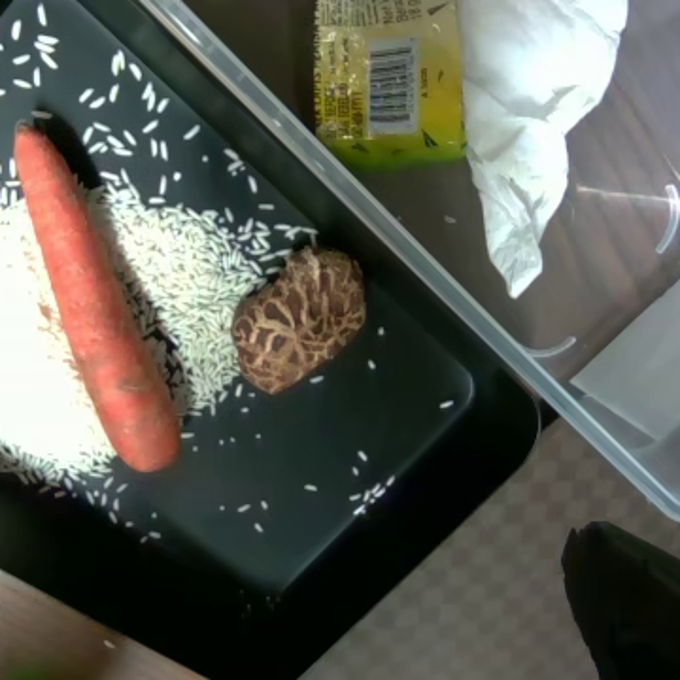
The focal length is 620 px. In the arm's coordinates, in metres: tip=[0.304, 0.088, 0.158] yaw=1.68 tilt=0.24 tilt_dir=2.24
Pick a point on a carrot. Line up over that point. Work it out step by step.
Carrot: at (125, 386)
Spot straight below the gripper: (192, 293)
Gap right in the picture ≈ -0.027 m
Gap up in the picture ≈ -0.028 m
Picture right, in the arm's axes = (cos(yaw), sin(yaw)) = (cos(1.68), sin(1.68)) = (-0.109, 0.994)
Picture up, in the arm's axes = (-sin(yaw), cos(yaw)) = (-0.994, -0.109)
Move = gap right × picture right + gap up × picture up = -0.027 × (-0.109, 0.994) + (-0.028) × (-0.994, -0.109) = (0.031, -0.024) m
New position = tip + move = (0.304, 0.088) + (0.031, -0.024) = (0.335, 0.064) m
Length of the move = √(0.031² + (-0.024)²) = 0.039 m
Lined up already (within 0.02 m)? 0.039 ≥ 0.02, so no
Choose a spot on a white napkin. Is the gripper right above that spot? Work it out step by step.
White napkin: at (541, 44)
Spot straight below the gripper: (192, 293)
Gap right in the picture ≈ 0.125 m
Gap up in the picture ≈ 0.094 m
Picture right, in the arm's axes = (cos(yaw), sin(yaw)) = (cos(1.68), sin(1.68)) = (-0.109, 0.994)
Picture up, in the arm's axes = (-sin(yaw), cos(yaw)) = (-0.994, -0.109)
Move = gap right × picture right + gap up × picture up = 0.125 × (-0.109, 0.994) + 0.094 × (-0.994, -0.109) = (-0.107, 0.114) m
New position = tip + move = (0.304, 0.088) + (-0.107, 0.114) = (0.197, 0.202) m
Length of the move = √((-0.107)² + 0.114²) = 0.156 m
Lined up (within 0.02 m)? 0.156 ≥ 0.02, so no
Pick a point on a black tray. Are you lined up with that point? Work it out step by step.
Black tray: at (238, 597)
Spot straight below the gripper: (192, 293)
Gap right in the picture ≈ 0.019 m
Gap up in the picture ≈ -0.161 m
Picture right, in the arm's axes = (cos(yaw), sin(yaw)) = (cos(1.68), sin(1.68)) = (-0.109, 0.994)
Picture up, in the arm's axes = (-sin(yaw), cos(yaw)) = (-0.994, -0.109)
Move = gap right × picture right + gap up × picture up = 0.019 × (-0.109, 0.994) + (-0.161) × (-0.994, -0.109) = (0.158, 0.036) m
New position = tip + move = (0.304, 0.088) + (0.158, 0.036) = (0.462, 0.124) m
Length of the move = √(0.158² + 0.036²) = 0.162 m
Lined up (within 0.02 m)? 0.162 ≥ 0.02, so no
